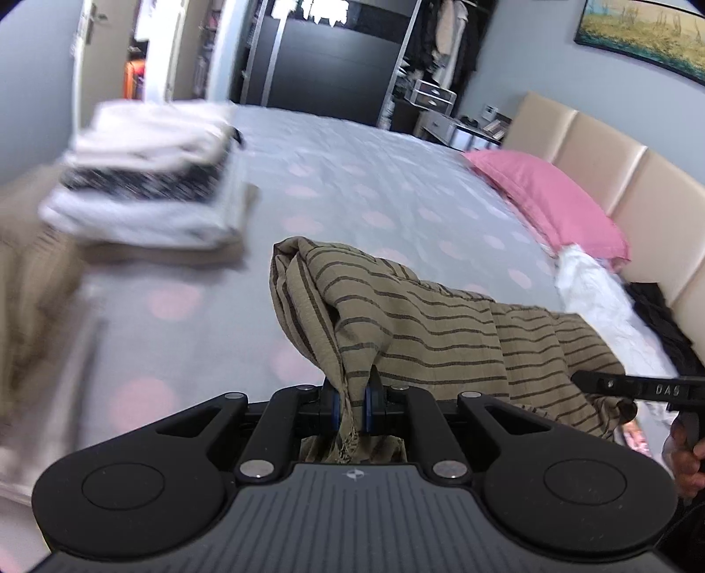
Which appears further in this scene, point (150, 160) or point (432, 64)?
point (432, 64)

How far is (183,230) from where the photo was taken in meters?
0.371

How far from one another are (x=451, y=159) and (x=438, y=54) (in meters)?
1.462

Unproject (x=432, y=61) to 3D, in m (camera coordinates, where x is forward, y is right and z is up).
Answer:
(2.114, 0.654, 1.875)

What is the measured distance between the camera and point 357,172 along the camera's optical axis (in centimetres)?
91.3

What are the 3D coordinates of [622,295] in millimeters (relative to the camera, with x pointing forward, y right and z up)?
(695, 762, -7)

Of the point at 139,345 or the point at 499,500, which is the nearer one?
the point at 499,500

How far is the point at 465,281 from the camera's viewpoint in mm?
614

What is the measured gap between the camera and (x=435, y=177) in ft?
3.576

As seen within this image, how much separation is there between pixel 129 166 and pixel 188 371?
254 millimetres

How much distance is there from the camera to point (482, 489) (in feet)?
0.172

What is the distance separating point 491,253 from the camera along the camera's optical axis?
74.6 cm

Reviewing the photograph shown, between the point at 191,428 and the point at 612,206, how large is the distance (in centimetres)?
151.4

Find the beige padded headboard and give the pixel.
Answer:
[639, 176]

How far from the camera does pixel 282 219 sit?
61.0 centimetres

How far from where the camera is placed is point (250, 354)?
0.364 metres

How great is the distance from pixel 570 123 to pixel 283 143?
1.358 meters

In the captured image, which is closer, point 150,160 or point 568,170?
point 150,160
